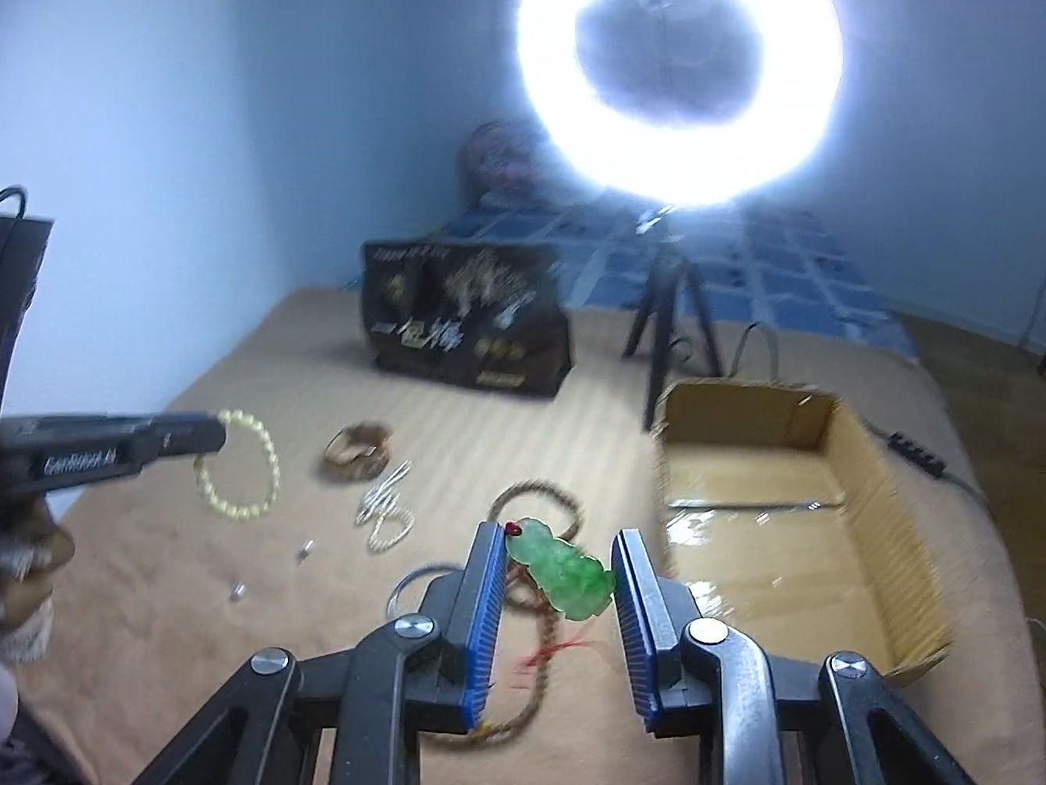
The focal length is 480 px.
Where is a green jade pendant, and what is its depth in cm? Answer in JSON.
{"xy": [572, 579], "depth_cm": 11.4}
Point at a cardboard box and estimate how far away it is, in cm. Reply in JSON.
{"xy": [792, 540], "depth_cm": 32.3}
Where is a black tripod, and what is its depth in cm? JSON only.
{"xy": [672, 265], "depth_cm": 41.4}
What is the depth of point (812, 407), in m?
0.384
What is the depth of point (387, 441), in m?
0.419
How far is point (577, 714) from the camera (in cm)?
23.8
